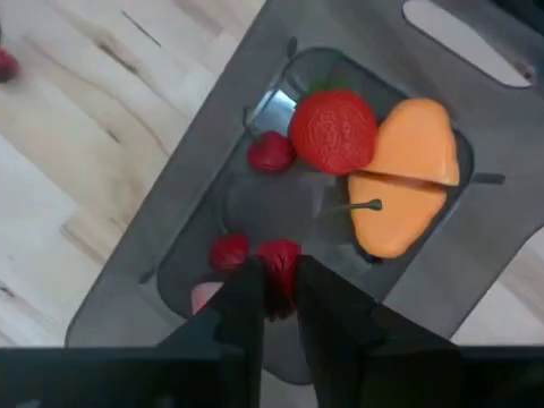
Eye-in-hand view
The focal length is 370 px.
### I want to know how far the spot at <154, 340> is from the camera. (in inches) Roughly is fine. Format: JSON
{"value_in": 9}

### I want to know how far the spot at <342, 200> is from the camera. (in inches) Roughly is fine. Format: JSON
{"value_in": 8}

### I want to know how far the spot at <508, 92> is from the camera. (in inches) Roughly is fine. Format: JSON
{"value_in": 8}

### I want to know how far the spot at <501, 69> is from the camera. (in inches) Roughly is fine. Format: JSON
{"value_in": 8}

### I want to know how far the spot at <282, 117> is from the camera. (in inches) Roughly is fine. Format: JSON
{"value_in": 8}

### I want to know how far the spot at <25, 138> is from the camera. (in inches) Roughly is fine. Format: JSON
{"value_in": 8}

